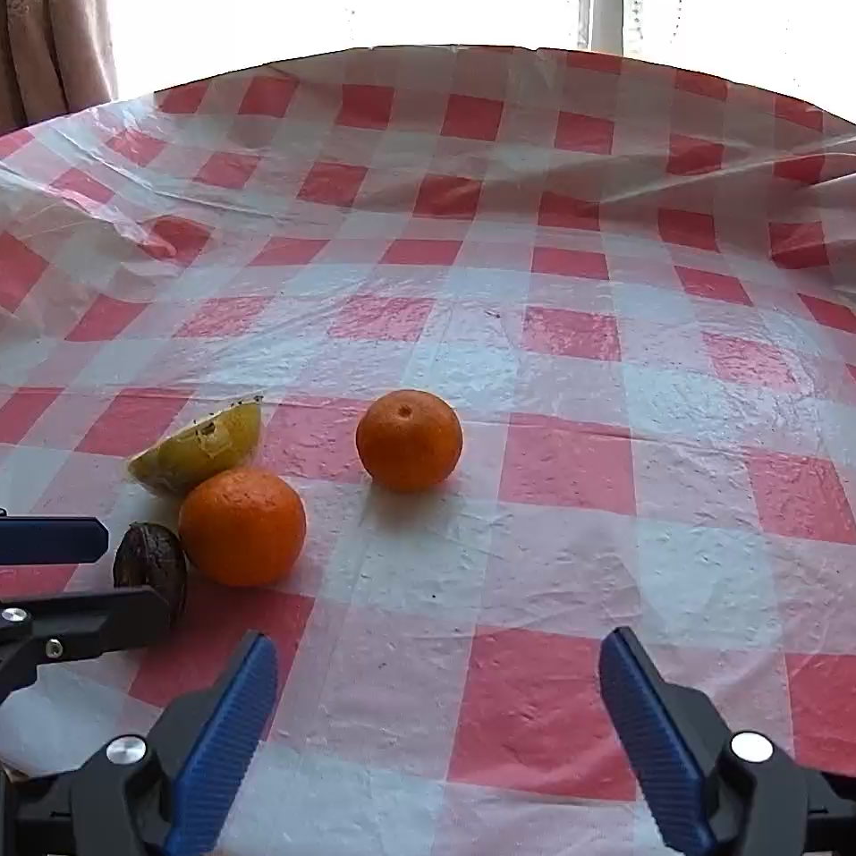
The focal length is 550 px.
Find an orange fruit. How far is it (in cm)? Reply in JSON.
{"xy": [241, 522], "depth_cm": 17.2}
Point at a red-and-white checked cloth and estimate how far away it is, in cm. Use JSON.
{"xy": [778, 381], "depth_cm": 27.5}
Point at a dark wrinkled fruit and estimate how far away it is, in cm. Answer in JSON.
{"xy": [152, 555], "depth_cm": 16.5}
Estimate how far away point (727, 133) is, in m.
0.410
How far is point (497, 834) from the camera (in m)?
0.133
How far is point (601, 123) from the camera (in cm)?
43.9
